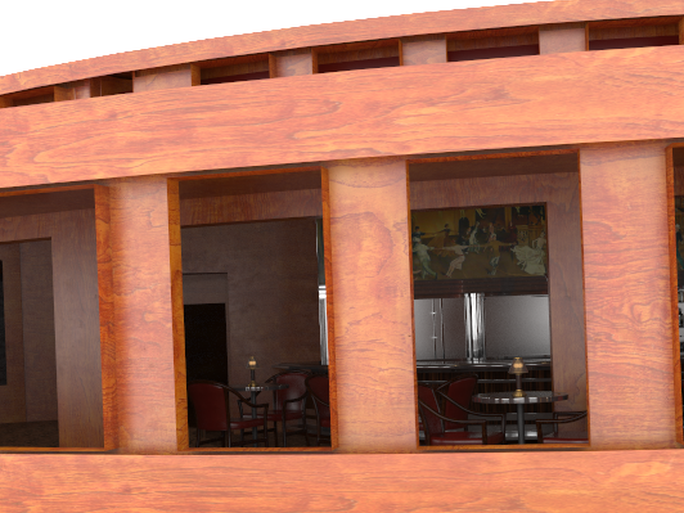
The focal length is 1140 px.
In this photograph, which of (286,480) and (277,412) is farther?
(277,412)

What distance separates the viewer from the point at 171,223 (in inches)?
237

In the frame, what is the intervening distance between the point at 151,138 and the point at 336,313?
1326 millimetres

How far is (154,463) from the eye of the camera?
587cm

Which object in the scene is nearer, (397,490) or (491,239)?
(397,490)

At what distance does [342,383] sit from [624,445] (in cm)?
143

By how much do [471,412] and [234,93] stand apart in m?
3.30

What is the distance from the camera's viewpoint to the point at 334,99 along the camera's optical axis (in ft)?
18.8

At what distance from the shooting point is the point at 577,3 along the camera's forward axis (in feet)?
27.3

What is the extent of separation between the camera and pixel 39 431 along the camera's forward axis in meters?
14.2

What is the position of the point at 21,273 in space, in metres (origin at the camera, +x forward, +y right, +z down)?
(15.93, -4.53, 0.23)

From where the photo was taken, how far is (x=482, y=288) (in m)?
17.6

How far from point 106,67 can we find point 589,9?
12.5ft

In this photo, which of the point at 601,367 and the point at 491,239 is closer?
the point at 601,367

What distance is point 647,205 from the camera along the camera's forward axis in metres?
5.68

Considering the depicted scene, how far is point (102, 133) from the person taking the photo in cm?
604

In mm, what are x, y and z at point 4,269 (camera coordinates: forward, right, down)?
(15806, -4732, 177)

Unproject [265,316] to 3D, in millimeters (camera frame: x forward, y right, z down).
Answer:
(17187, -1158, 914)

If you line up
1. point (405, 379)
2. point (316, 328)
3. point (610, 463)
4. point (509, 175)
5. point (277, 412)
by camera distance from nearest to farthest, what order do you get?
point (610, 463) < point (405, 379) < point (509, 175) < point (277, 412) < point (316, 328)

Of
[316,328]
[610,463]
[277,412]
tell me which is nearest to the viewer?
[610,463]

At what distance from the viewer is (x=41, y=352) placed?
627 inches

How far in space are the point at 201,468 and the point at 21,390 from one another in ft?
35.2

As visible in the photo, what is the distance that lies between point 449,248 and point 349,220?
38.9ft
